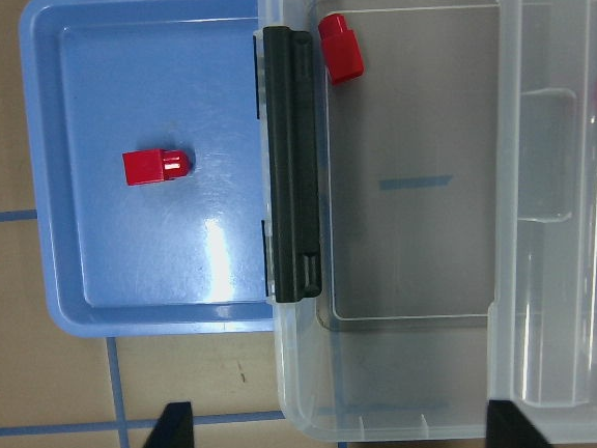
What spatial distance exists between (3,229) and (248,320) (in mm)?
273

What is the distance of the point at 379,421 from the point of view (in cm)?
33.6

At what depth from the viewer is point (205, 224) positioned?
494 mm

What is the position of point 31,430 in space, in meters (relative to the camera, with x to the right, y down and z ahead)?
(-0.293, 0.227, 0.526)

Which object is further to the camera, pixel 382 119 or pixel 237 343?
pixel 237 343

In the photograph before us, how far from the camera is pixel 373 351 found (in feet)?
1.620

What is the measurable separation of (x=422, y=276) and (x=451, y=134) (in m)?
0.145

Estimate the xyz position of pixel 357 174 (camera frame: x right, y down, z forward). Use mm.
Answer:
(58, -49, 478)

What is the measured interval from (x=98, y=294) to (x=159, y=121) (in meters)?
0.190

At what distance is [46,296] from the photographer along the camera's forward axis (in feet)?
1.573

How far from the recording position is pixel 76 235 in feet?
1.630

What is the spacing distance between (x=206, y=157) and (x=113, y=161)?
0.095m

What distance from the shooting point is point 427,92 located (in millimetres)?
468

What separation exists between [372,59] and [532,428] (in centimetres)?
40.4

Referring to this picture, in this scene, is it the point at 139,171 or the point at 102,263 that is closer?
the point at 139,171

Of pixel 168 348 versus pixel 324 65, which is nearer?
pixel 324 65

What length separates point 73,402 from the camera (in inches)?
20.49

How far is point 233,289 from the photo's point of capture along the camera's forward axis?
49.9 centimetres

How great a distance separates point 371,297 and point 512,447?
0.366 meters

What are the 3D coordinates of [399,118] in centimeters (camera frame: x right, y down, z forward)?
(9.9, -10.3, 47.1)

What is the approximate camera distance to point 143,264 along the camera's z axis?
0.500 m
